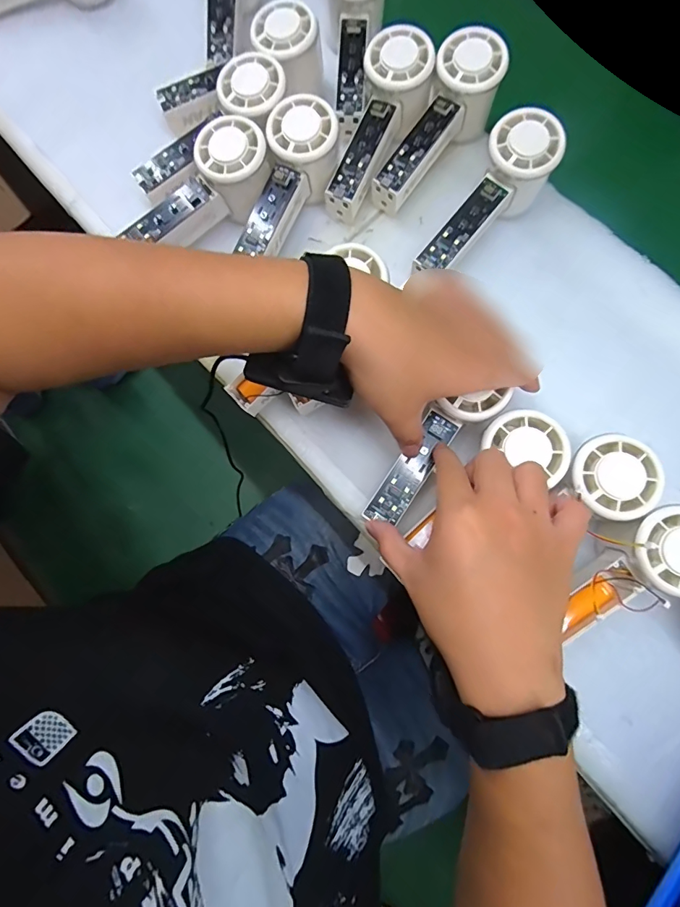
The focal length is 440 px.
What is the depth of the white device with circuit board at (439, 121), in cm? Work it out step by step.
Edges: (488, 28), (393, 215)
True size ≈ 18.2 cm
Size in pixels = sqrt((488 - 393)^2 + (215 - 28)^2) = 210 px
Distance = focal length * true size / size in pixels = 440 * 18.2 / 210 = 38.1 cm
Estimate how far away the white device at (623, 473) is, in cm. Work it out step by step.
Edges: (570, 479), (664, 479)
True size ≈ 6.3 cm
Size in pixels = 664 - 570 = 94 px
Distance = focal length * true size / size in pixels = 440 * 6.3 / 94 = 29.5 cm
